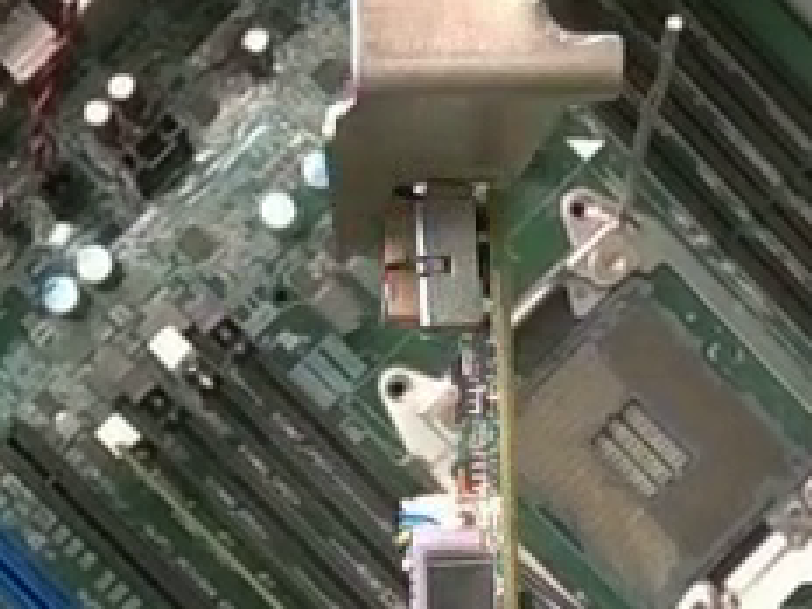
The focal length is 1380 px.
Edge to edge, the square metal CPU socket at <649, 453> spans 58 mm.
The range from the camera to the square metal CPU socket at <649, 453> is 303 mm.
